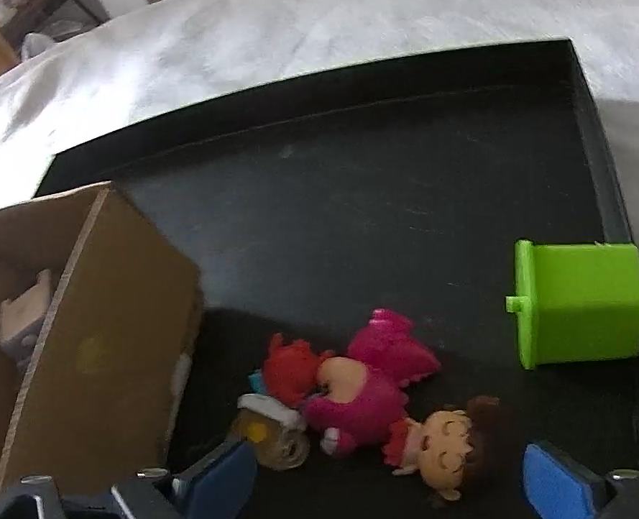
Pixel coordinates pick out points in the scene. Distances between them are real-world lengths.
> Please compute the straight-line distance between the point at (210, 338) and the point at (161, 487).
201 mm.
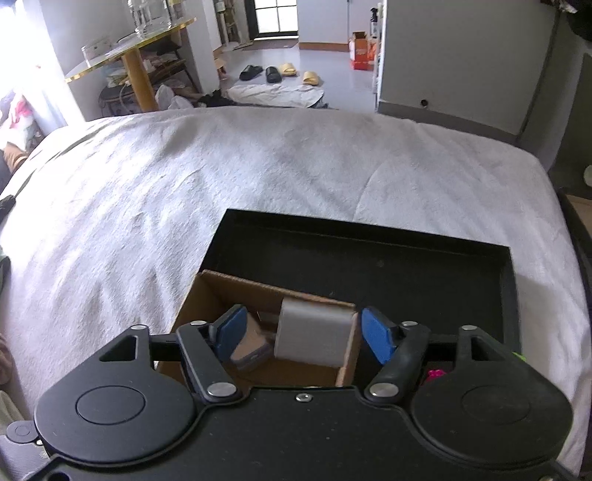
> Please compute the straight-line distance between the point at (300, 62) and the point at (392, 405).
2537 mm.
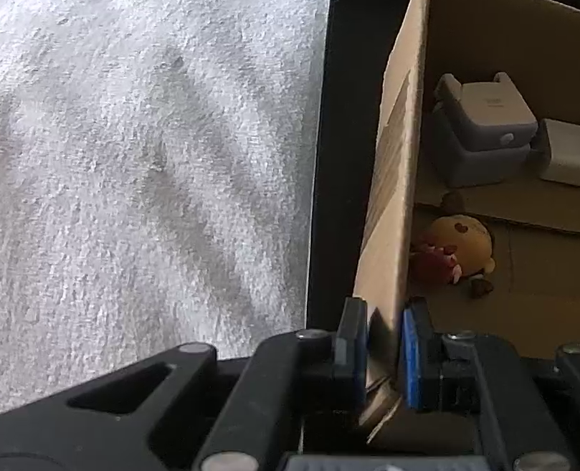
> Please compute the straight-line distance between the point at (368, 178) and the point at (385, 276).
133 mm.
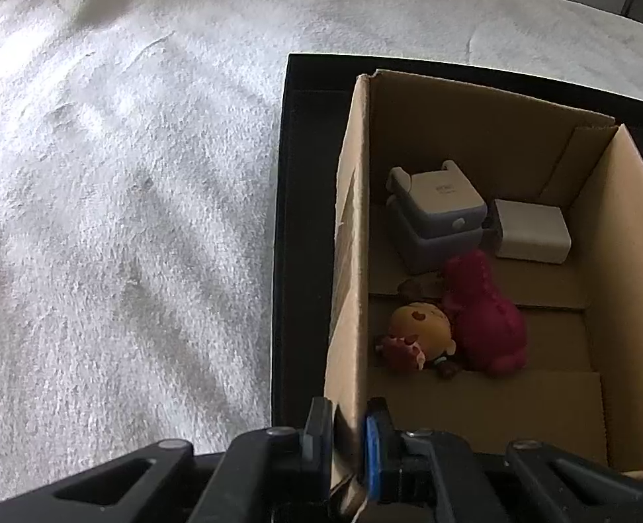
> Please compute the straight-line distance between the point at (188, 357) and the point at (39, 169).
214 mm.
